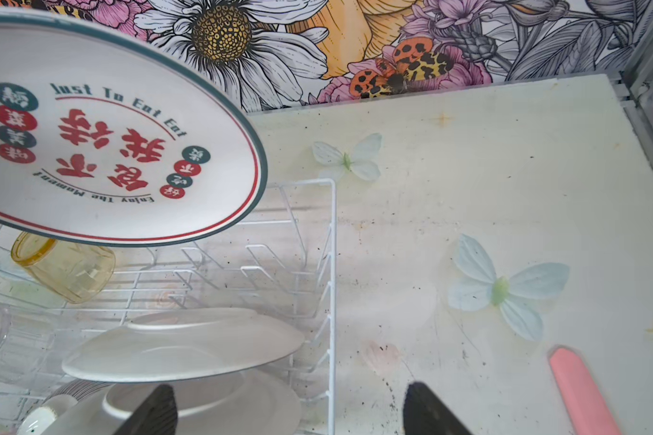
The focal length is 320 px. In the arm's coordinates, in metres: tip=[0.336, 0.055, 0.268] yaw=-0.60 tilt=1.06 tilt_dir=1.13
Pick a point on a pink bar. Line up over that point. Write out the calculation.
Pink bar: at (570, 370)
Going straight down, the gripper lands at: (360, 425)
Gap right in the picture ≈ 0.186 m
Gap up in the picture ≈ 0.035 m
Picture right, in the arm's axes = (cos(yaw), sin(yaw)) = (cos(-0.60), sin(-0.60)) = (0.825, -0.565)
Picture up, in the arm's axes = (-sin(yaw), cos(yaw)) = (0.565, 0.825)
Move = gap right × picture right + gap up × picture up = 0.186 × (0.825, -0.565) + 0.035 × (0.565, 0.825) = (0.173, -0.076) m
New position = tip + move = (0.336, 0.055) + (0.173, -0.076) = (0.509, -0.021) m
Distance to move = √(0.173² + (-0.076)²) = 0.189 m
Lined up before the move (within 0.02 m)? 0.189 ≥ 0.02, so no
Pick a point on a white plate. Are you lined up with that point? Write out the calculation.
White plate: at (176, 345)
Going straight down, the gripper lands at: (360, 425)
Gap right in the picture ≈ -0.105 m
Gap up in the picture ≈ 0.042 m
Picture right, in the arm's axes = (cos(yaw), sin(yaw)) = (cos(-0.60), sin(-0.60)) = (0.825, -0.565)
Picture up, in the arm's axes = (-sin(yaw), cos(yaw)) = (0.565, 0.825)
Move = gap right × picture right + gap up × picture up = -0.105 × (0.825, -0.565) + 0.042 × (0.565, 0.825) = (-0.063, 0.094) m
New position = tip + move = (0.336, 0.055) + (-0.063, 0.094) = (0.273, 0.149) m
Distance to move = √((-0.063)² + 0.094²) = 0.113 m
Lined up (within 0.02 m)? 0.113 ≥ 0.02, so no
